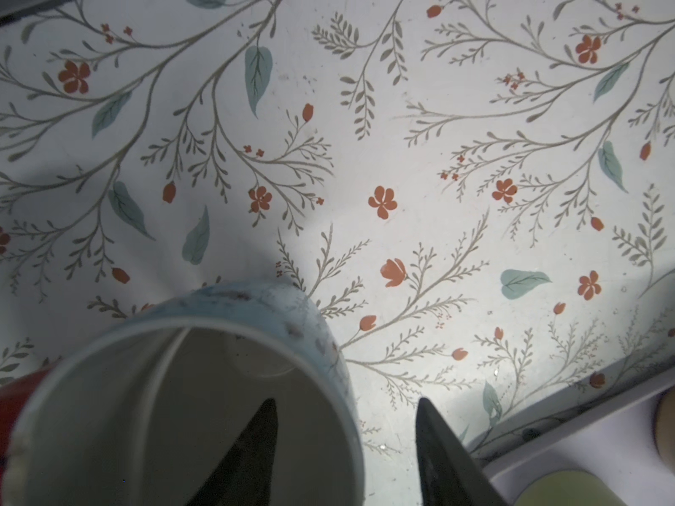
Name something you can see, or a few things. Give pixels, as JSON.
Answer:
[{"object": "blue mug", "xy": [247, 302]}]

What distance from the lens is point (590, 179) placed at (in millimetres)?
170

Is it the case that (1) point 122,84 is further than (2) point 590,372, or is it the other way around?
(2) point 590,372

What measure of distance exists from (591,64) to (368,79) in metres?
0.133

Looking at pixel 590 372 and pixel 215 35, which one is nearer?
pixel 215 35

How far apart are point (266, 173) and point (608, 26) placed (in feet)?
0.707

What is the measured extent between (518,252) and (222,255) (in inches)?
7.01

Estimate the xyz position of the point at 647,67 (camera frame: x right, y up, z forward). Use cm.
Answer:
(18.6, 10.4, 16.5)

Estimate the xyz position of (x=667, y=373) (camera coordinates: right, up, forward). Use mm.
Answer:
(210, -72, 174)

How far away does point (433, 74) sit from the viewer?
0.160 m

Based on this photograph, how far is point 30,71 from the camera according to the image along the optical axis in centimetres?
15.2

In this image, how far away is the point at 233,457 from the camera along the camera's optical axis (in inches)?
2.72

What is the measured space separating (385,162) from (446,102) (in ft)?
0.156

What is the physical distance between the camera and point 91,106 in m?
0.154

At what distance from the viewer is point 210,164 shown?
160 mm

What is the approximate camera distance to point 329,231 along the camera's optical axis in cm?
16.6

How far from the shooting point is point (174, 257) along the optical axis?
0.164 meters
